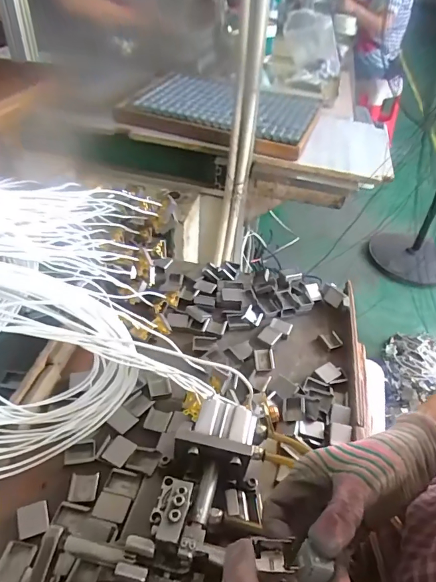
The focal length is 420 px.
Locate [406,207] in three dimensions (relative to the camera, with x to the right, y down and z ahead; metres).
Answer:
(1.088, -0.476, 2.405)

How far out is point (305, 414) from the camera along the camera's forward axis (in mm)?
509

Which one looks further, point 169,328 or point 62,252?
point 169,328

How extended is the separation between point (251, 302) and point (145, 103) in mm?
793

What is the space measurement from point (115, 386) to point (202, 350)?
180mm

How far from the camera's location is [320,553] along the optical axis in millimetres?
250

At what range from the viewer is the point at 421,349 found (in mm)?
1504

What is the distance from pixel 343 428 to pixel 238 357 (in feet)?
0.56

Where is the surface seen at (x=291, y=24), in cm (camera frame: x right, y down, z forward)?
(33.6, -118.2, 196.9)

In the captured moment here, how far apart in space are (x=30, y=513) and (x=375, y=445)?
0.33 m

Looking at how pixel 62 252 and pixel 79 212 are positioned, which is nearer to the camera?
pixel 62 252

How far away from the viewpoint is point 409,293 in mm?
2050

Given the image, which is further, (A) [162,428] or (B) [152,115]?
(B) [152,115]

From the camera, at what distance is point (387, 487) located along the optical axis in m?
0.28

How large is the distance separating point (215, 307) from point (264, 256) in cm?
124.0

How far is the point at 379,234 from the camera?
2268 mm

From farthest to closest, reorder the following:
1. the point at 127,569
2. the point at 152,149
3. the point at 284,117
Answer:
1. the point at 284,117
2. the point at 152,149
3. the point at 127,569

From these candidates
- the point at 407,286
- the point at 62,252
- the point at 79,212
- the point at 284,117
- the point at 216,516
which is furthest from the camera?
the point at 407,286

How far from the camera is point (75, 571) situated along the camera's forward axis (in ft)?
1.21

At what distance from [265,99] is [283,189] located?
0.43 m

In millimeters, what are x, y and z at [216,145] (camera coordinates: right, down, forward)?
(0, -371, 1126)

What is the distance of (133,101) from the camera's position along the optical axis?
120.3 cm

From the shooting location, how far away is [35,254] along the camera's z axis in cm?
51.0
